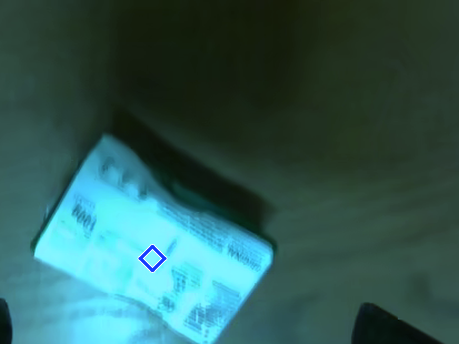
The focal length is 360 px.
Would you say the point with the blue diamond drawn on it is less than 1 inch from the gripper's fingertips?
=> No.
